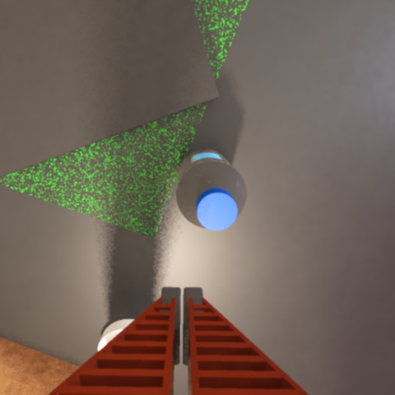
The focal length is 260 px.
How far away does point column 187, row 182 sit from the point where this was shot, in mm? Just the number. 219
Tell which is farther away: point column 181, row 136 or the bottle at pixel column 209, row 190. point column 181, row 136
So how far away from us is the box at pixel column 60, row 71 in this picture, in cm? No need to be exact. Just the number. 24
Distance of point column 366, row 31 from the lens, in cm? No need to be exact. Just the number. 28
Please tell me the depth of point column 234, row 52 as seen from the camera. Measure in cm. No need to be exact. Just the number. 28
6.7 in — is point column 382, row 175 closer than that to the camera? no
